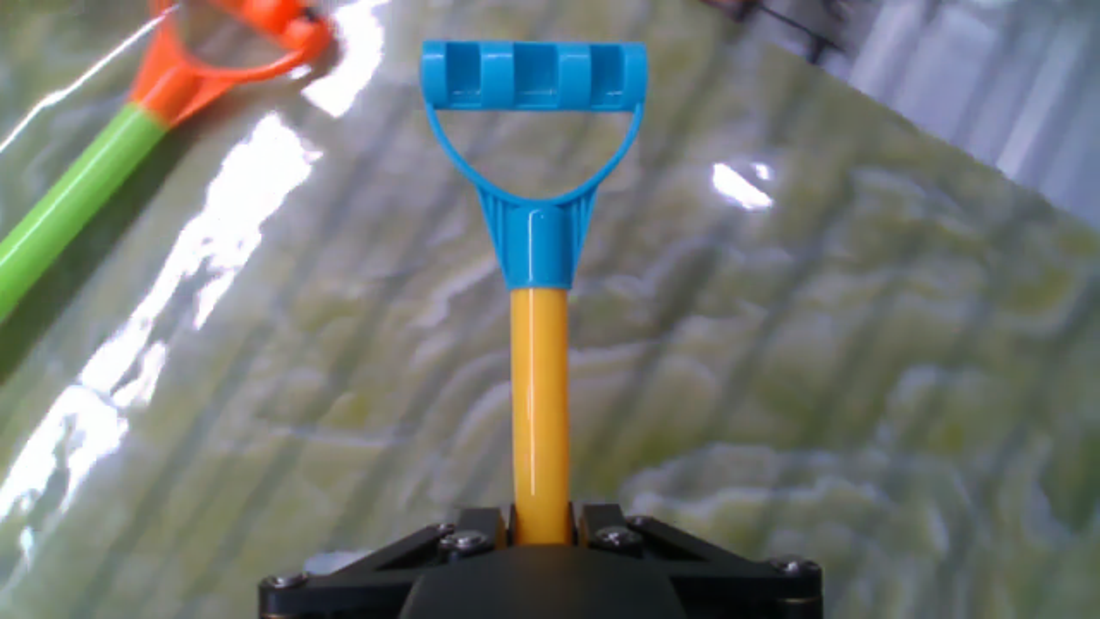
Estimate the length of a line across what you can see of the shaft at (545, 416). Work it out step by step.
True size ≈ 1.1 cm
Opposite edges: (513, 417), (568, 416)
Apparent size = √((568 - 513)² + (417 - 416)²) = 55 px
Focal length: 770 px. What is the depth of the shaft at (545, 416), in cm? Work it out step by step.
Distance = focal length × true size / apparent size = 770 × 1.1 / 55 = 15.4 cm
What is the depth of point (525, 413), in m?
0.159
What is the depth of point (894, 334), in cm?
36.0
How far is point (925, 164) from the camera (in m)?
0.369
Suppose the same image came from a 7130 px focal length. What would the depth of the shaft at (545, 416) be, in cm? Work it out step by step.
Distance = focal length × true size / apparent size = 7130 × 1.1 / 55 = 142.6 cm
